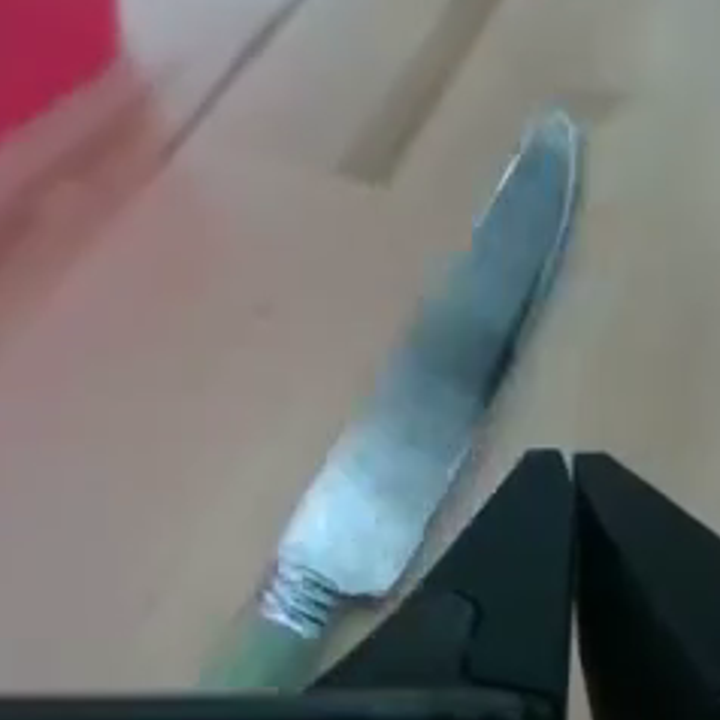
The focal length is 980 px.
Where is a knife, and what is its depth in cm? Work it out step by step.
Position in the image: (400, 449)
Opposite edges: (372, 392), (470, 451)
Size in pixels = sqrt((470 - 372)^2 + (451 - 392)^2) = 114 px
True size: about 1.9 cm
Depth = focal length * true size / size in pixels = 980 * 1.9 / 114 = 16.3 cm
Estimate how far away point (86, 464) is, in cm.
15.2
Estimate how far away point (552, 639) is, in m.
0.07
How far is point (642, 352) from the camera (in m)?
0.17
